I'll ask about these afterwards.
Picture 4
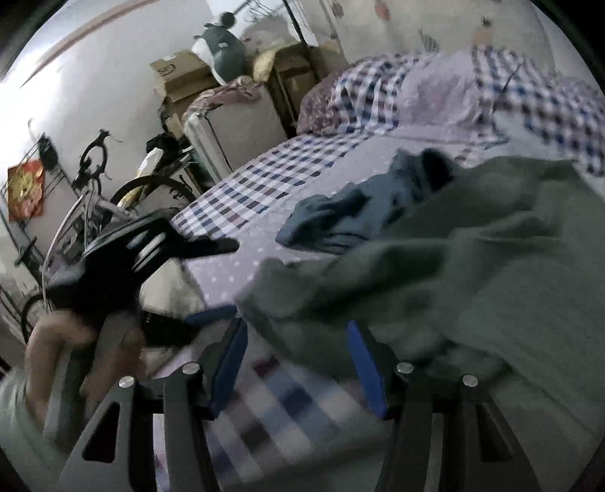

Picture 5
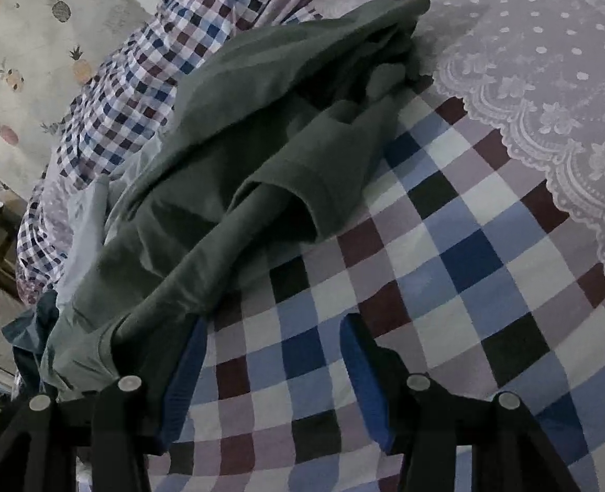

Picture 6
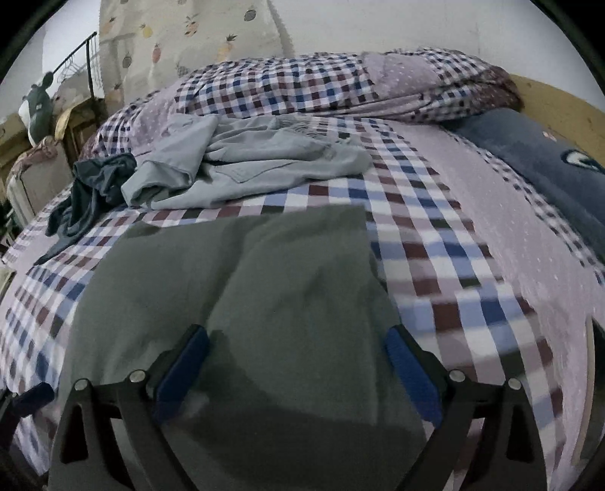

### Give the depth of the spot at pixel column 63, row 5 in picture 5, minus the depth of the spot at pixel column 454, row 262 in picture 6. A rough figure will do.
45 centimeters

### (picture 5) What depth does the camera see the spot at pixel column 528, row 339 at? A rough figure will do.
roughly 10 centimeters

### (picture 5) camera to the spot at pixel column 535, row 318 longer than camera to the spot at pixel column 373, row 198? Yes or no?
no

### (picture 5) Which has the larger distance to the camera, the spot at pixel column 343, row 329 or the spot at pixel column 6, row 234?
the spot at pixel column 6, row 234

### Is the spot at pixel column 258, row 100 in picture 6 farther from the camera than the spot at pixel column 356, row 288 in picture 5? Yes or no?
yes

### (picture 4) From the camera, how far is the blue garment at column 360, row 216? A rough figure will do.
roughly 28 centimeters

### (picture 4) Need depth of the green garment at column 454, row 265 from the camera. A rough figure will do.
roughly 16 centimeters

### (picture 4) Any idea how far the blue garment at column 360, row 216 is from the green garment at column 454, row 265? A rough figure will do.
roughly 14 centimeters

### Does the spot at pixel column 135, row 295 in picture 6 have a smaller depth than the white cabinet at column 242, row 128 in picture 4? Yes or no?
yes

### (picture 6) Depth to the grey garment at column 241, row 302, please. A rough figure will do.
roughly 13 centimeters

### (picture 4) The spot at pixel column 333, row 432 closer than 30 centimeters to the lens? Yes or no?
yes

